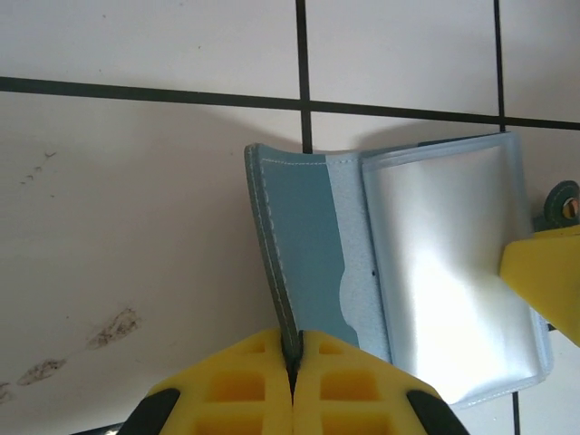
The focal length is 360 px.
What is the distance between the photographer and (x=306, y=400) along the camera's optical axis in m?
0.06

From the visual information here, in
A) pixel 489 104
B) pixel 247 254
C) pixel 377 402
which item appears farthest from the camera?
pixel 489 104

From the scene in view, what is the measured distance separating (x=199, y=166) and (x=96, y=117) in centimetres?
3.2

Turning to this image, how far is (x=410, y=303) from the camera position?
0.423 ft

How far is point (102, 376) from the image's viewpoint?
104 millimetres

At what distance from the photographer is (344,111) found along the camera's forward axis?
0.13m

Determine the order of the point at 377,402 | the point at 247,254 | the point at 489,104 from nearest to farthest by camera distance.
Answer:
the point at 377,402, the point at 247,254, the point at 489,104

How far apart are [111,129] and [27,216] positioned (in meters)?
0.03

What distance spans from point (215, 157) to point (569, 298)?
0.12m

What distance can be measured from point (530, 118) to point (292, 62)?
12.4cm

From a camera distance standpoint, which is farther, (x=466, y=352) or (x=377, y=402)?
(x=466, y=352)

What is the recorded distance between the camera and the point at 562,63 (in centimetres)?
18.0

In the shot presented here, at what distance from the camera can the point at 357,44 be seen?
0.448ft

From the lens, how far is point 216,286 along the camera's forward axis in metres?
0.12

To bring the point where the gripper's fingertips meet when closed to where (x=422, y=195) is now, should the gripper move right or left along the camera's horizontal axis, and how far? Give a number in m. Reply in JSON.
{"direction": "right", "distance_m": 0.047}

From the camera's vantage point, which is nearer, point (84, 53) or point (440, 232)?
point (84, 53)

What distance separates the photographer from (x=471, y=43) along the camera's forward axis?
158 mm

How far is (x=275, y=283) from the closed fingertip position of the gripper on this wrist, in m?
0.02

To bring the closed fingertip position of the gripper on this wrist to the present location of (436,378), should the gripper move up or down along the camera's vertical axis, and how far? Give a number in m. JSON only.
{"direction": "down", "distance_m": 0.025}

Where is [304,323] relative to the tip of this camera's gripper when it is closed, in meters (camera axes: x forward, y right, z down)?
(0.021, 0.004, -0.001)

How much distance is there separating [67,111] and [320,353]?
0.312 feet

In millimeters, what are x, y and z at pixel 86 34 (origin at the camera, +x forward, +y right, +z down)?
(103, -59, -54)

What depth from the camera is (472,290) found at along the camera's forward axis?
134 millimetres

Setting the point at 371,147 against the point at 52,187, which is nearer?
the point at 52,187

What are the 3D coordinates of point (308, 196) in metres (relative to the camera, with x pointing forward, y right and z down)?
(0.119, 0.007, -0.008)

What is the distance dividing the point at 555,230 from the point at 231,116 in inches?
5.29

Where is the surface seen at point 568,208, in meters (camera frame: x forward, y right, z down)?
(0.155, 0.122, -0.005)
